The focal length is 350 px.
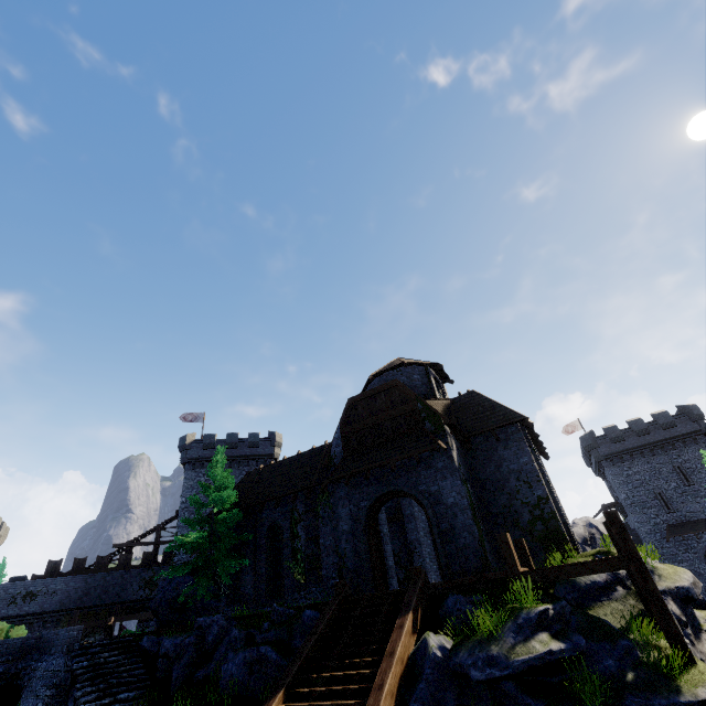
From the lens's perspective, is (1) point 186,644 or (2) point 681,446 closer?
(1) point 186,644

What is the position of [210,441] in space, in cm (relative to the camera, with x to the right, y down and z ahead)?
(-1679, 1044, 4150)

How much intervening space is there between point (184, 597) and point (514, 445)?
18056mm

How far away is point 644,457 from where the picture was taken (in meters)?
39.1

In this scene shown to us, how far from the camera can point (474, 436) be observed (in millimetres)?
17859

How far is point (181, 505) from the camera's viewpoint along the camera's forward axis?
37906 mm

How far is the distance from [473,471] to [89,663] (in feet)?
56.6

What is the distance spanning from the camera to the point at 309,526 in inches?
813

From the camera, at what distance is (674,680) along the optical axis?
7.40 m

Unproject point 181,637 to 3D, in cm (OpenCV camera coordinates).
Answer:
(-655, 1085, 1348)

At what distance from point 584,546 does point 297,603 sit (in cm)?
1515

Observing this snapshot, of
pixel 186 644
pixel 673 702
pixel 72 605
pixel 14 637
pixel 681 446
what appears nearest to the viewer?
pixel 673 702

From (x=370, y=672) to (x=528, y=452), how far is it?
1152 cm

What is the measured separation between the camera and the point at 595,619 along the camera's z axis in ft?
29.8

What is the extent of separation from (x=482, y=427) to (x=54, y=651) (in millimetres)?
20298

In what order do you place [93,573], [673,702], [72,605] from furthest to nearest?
1. [93,573]
2. [72,605]
3. [673,702]

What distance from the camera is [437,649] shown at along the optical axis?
8430 mm

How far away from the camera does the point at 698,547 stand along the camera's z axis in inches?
1346

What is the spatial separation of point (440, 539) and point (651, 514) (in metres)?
37.4

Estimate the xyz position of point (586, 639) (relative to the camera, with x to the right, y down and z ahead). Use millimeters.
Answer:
(5623, 6899, 8508)

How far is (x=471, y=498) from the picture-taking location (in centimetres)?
1495

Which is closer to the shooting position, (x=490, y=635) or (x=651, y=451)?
(x=490, y=635)
